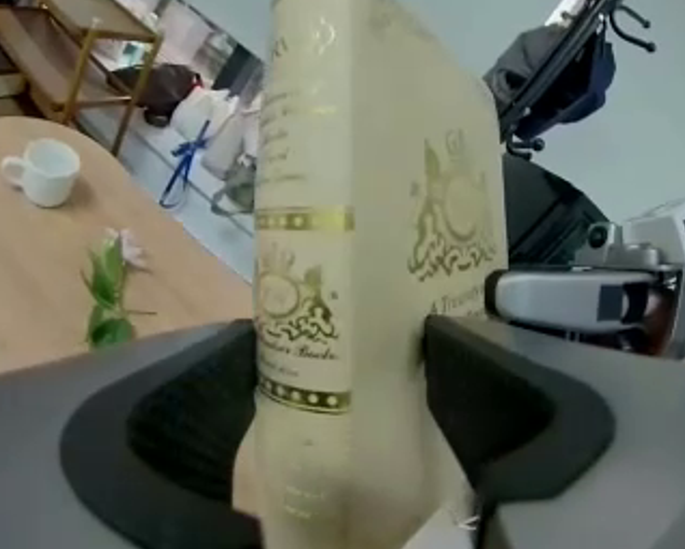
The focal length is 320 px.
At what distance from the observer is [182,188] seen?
1.067 m

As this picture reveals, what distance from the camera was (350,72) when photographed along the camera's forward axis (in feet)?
0.252

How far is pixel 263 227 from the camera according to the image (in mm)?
87

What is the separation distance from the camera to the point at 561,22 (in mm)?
448

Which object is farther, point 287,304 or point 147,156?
point 147,156

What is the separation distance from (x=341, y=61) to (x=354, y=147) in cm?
2.5

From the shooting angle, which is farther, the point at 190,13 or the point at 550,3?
the point at 190,13

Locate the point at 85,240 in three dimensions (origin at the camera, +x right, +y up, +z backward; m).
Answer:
(-0.466, 0.032, -0.512)

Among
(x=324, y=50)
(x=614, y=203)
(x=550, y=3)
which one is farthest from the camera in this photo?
(x=614, y=203)

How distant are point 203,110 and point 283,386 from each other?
110.6 cm

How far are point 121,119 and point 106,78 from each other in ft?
0.592

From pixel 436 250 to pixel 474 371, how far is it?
0.045 m

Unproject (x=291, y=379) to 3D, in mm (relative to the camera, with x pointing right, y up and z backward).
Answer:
(-13, -29, -91)

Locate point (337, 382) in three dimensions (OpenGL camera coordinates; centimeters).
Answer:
(-0.1, -2.8, -8.9)

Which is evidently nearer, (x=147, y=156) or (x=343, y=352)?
(x=343, y=352)

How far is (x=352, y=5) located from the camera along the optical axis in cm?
7.3

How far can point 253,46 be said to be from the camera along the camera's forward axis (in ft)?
3.109

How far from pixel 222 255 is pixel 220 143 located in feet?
1.421

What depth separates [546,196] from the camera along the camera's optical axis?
583 millimetres

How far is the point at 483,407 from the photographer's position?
0.078m

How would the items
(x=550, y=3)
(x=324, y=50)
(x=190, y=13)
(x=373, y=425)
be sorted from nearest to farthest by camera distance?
(x=324, y=50) → (x=373, y=425) → (x=550, y=3) → (x=190, y=13)

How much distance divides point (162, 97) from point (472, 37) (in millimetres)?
1087

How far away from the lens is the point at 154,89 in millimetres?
895
